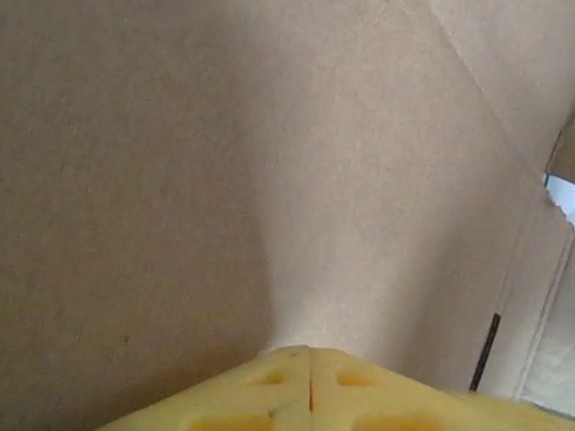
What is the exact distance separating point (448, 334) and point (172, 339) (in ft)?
0.368

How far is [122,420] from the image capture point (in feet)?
0.234

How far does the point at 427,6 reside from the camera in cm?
12.0

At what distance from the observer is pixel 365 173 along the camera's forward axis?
118 mm

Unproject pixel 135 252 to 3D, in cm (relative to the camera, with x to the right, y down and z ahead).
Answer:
(-2.0, 0.5, 7.9)

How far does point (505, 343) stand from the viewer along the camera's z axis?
22.9 centimetres

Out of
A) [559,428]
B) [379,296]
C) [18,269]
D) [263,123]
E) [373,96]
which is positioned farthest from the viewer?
[559,428]

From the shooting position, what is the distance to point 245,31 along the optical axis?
0.083 meters

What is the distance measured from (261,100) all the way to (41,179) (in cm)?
3.6

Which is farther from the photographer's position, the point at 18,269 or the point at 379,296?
the point at 379,296

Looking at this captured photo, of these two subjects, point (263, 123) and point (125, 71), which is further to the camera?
point (263, 123)

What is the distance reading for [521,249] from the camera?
215 millimetres

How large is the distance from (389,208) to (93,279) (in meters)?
0.073

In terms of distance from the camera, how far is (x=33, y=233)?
0.066m

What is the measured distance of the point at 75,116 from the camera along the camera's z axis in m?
0.066

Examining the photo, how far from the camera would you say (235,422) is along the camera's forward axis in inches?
2.92

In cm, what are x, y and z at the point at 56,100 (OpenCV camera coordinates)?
(-2.6, -1.3, 6.4)

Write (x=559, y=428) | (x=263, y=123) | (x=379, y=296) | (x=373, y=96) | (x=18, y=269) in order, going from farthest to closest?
(x=559, y=428)
(x=379, y=296)
(x=373, y=96)
(x=263, y=123)
(x=18, y=269)

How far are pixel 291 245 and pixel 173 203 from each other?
0.029 meters

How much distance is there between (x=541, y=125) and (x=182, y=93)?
159mm

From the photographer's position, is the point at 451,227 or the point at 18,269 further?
the point at 451,227

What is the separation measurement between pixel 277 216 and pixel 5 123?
0.162 feet

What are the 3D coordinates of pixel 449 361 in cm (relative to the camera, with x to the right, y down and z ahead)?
(5.1, 4.5, 18.4)
